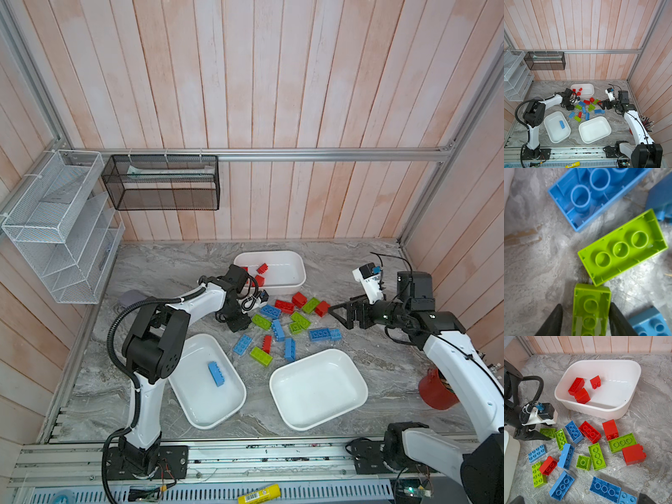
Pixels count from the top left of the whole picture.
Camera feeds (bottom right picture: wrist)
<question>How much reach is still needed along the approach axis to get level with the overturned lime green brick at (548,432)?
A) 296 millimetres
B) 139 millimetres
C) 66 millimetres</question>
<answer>A</answer>
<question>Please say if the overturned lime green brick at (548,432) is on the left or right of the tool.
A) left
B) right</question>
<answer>A</answer>
